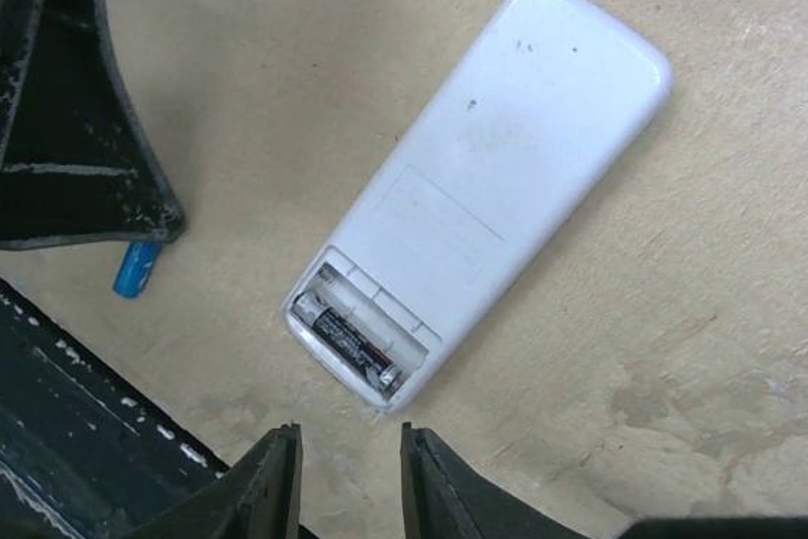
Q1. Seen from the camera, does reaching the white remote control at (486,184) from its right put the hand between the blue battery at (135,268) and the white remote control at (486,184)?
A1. No

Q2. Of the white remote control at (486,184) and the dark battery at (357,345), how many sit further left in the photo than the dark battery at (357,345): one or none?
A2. None

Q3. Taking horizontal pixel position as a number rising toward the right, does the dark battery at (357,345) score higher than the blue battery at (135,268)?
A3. Yes

